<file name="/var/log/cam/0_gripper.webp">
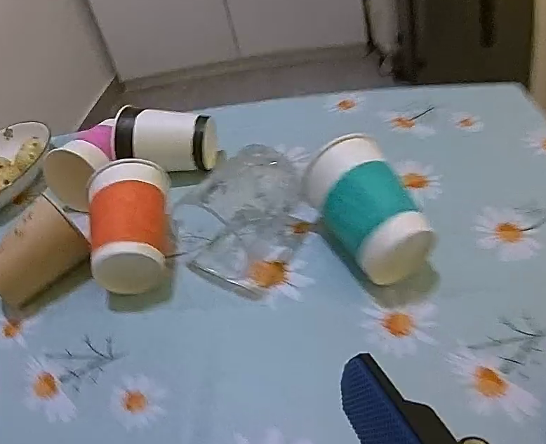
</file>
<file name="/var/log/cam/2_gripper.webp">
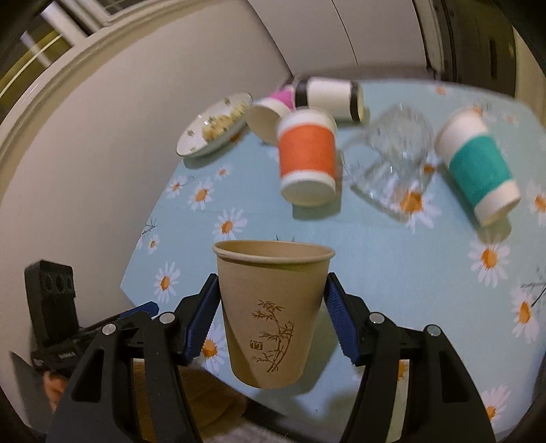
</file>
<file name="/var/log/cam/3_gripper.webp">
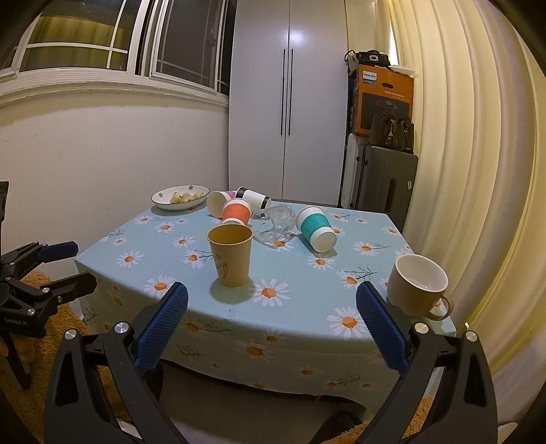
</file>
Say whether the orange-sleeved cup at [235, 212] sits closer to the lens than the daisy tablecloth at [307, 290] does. nope
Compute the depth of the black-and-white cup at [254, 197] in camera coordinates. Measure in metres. around 0.579 metres
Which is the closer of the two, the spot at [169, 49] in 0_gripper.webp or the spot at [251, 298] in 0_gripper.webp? the spot at [251, 298] in 0_gripper.webp
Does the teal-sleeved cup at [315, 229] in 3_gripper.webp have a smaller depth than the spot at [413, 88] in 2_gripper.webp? nope
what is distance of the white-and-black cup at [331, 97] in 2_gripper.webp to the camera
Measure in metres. around 0.233 metres
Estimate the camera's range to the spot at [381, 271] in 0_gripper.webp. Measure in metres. around 0.284 metres
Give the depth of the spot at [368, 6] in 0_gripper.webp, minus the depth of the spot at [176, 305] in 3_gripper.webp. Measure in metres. 1.351 metres
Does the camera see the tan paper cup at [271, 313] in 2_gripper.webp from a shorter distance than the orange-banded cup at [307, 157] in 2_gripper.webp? yep
